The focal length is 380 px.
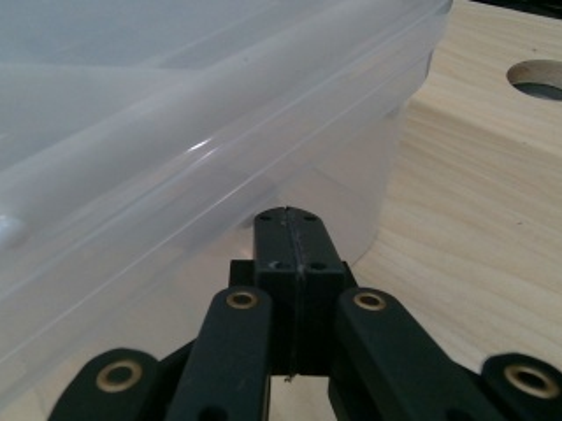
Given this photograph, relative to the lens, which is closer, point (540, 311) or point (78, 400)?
point (78, 400)

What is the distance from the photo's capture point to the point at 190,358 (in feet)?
0.187

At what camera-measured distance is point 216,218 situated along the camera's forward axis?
0.365 ft

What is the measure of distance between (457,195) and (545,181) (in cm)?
4.5

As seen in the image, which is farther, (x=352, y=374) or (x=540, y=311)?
(x=540, y=311)

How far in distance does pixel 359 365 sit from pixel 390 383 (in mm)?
10

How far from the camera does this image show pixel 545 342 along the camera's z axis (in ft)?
0.514

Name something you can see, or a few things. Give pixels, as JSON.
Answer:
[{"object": "box", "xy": [93, 158]}]

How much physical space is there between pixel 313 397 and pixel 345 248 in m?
0.067

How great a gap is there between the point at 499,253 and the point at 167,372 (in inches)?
6.72

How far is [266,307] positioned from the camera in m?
0.071

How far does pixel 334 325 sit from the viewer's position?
0.265 feet

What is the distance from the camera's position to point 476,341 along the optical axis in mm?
158

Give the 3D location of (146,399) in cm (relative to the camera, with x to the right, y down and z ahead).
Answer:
(-1.9, 2.6, 5.1)

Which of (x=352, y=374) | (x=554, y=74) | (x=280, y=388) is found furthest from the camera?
(x=554, y=74)

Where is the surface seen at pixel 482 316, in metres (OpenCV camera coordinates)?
(0.082, 0.044, 0.164)

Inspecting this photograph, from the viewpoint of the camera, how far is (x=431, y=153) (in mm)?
228

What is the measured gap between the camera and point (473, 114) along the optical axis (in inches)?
9.79
